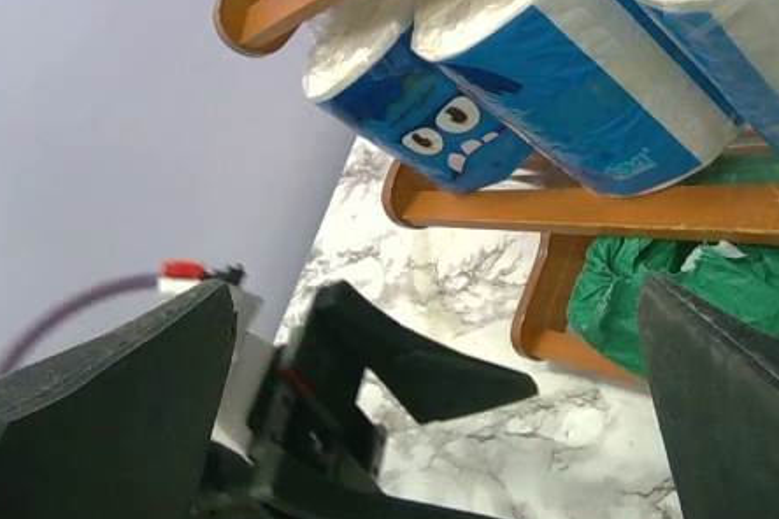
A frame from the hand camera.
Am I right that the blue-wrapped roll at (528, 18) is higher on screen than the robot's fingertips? yes
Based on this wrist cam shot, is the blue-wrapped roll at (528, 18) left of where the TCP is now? no
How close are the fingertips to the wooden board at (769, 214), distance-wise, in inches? 5.4 in
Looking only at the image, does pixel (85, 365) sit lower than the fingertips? yes
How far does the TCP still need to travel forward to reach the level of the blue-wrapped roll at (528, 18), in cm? 10.4 cm
